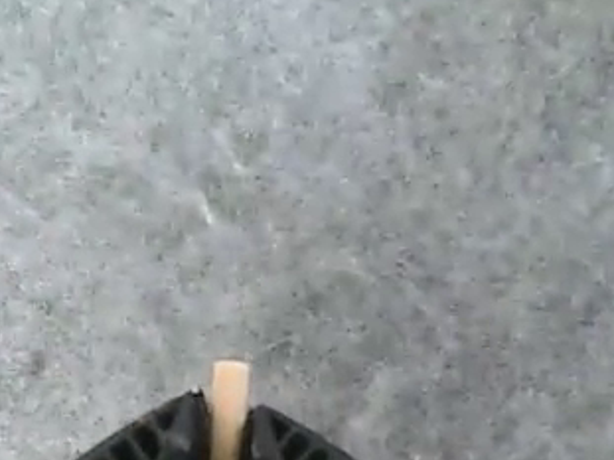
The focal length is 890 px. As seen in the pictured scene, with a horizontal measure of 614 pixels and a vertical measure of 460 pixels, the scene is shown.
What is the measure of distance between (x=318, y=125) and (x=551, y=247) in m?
0.05

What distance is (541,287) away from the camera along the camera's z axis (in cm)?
15.6

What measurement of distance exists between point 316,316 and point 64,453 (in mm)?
57

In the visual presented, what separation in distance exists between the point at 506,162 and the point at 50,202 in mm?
91

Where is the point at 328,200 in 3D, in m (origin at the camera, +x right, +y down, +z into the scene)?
(0.004, -0.006, 0.169)

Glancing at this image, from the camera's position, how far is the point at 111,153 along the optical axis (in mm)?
181

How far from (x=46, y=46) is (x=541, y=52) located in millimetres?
100

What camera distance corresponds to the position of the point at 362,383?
6.38 inches

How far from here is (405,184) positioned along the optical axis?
165 mm

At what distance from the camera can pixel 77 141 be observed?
184mm

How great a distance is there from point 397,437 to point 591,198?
5.3 cm

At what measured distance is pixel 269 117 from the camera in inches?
6.85

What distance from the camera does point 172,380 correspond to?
0.17 metres

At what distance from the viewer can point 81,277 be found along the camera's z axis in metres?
0.18

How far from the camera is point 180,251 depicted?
0.17 meters

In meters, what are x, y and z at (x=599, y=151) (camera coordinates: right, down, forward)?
(0.050, -0.013, 0.157)

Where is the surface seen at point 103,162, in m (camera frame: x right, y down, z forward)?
(-0.041, -0.014, 0.181)

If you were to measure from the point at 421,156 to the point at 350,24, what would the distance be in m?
0.03
